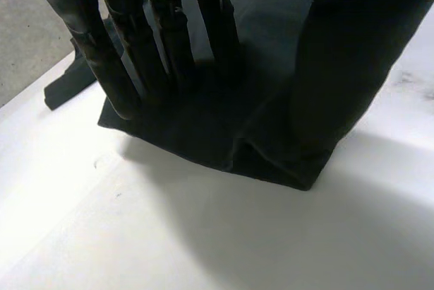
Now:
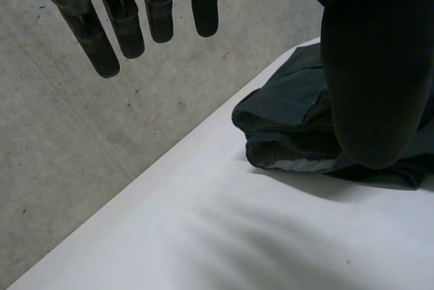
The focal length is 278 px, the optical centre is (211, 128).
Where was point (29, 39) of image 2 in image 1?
out of view
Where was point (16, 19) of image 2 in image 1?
out of view
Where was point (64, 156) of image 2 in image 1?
[2, 3]
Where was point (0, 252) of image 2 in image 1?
out of view
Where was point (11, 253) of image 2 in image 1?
out of view
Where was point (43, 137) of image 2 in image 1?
out of view
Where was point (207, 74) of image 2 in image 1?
out of view
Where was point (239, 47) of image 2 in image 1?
out of view
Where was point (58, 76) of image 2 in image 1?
out of view
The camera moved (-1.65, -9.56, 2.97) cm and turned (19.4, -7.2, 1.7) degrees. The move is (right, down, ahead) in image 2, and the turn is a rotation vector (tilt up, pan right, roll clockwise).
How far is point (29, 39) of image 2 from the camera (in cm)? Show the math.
Same point in image 1: out of view, so can't triangulate
Depth by eye ≈ 57.8 cm
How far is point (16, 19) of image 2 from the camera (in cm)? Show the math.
Same point in image 1: out of view, so can't triangulate
Depth by eye ≈ 56.9 cm
